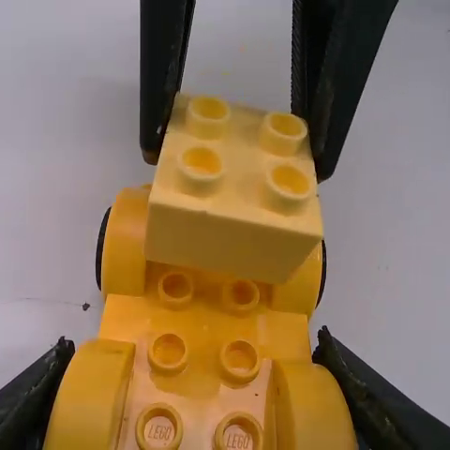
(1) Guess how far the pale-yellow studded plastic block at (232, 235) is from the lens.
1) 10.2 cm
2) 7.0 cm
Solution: 2)
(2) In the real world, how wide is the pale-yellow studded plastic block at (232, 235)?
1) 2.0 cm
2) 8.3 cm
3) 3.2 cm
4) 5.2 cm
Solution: 3)
